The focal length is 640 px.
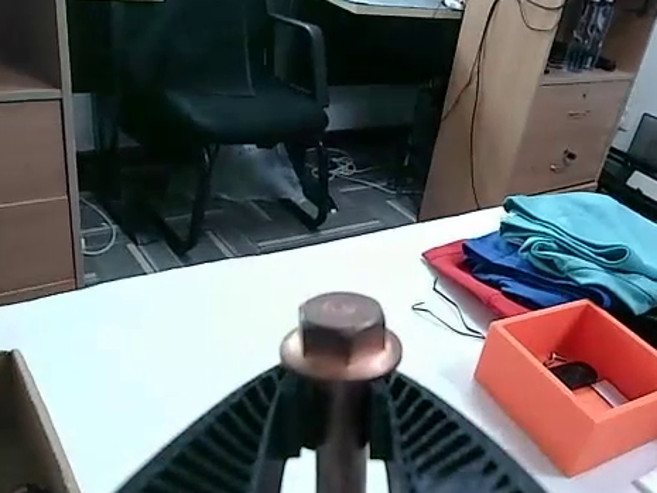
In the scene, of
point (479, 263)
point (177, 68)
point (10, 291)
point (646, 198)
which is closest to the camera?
point (479, 263)

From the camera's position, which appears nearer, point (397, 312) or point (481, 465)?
point (481, 465)

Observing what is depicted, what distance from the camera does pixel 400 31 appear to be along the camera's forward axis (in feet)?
8.723

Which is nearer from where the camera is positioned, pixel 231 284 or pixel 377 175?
pixel 231 284

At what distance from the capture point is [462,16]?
222.6 cm

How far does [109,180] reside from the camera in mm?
2287

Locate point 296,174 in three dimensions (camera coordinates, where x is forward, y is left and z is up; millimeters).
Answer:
(2487, 125, 278)

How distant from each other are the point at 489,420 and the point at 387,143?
2.707 metres

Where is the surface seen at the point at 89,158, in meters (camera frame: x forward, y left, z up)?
(2.288, 0.825, 0.302)

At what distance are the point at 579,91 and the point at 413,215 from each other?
28.84 inches

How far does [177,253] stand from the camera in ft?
6.455

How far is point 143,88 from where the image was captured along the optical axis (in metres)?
2.006

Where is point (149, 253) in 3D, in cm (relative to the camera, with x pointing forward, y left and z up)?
(195.7, 53.7, -2.2)

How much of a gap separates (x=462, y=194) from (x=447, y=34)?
86.8 centimetres

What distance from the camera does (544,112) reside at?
199.5cm

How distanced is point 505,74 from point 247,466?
2.069 meters

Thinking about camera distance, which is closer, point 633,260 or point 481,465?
point 481,465

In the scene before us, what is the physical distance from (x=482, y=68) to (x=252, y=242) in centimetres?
94.3

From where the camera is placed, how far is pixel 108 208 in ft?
7.112

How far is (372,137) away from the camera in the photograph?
3006mm

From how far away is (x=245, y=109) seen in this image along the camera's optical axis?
1.931 meters

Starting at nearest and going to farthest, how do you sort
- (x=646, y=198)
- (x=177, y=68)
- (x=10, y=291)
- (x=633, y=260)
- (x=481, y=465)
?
1. (x=481, y=465)
2. (x=633, y=260)
3. (x=10, y=291)
4. (x=177, y=68)
5. (x=646, y=198)

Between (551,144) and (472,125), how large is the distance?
0.272 metres
